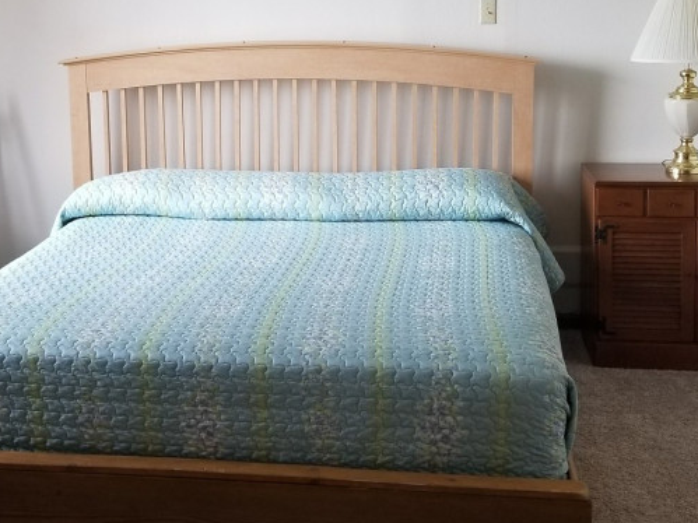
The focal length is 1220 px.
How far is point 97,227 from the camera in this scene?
12.3 feet

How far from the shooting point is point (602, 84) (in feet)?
13.9

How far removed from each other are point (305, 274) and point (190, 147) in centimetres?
143

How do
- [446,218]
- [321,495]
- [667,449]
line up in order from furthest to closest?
[446,218], [667,449], [321,495]

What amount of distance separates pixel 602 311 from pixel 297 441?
5.77 ft

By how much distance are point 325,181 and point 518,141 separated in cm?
70

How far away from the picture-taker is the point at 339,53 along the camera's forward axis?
13.8ft

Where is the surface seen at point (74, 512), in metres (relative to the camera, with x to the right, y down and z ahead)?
(-0.55, 0.51, 2.44)

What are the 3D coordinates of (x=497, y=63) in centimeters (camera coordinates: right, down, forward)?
(50, -67, 415)

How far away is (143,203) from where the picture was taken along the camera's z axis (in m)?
3.89

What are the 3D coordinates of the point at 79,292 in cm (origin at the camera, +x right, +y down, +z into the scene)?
(-66, 8, 294)

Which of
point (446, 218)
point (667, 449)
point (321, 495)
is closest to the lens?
point (321, 495)

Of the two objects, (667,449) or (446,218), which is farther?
(446,218)

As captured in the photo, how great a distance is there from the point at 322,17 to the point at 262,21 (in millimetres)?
213

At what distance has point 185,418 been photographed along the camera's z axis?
96.4 inches

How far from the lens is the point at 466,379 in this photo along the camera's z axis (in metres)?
2.38

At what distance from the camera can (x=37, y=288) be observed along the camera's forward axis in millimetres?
2987

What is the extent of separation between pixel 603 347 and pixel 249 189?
123 centimetres

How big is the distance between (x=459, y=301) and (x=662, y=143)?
1721 millimetres

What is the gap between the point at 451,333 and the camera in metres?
2.58

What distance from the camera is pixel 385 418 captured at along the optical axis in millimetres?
2399

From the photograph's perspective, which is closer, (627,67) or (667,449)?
(667,449)
